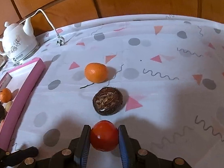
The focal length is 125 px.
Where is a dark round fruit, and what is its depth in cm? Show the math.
Location: (108, 101)
Edge pixels: (97, 112), (119, 90)
Size in the image = sqrt((119 - 97)^2 + (112 - 90)^2) = 31 px
Real size ≈ 4.3 cm
Distance from the camera = focal length * real size / size in the image = 125 * 4.3 / 31 = 17.3 cm
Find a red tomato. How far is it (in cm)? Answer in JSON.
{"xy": [104, 136], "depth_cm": 10.6}
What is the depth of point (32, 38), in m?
0.415
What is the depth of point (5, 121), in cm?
17.6
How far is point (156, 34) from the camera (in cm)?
28.0
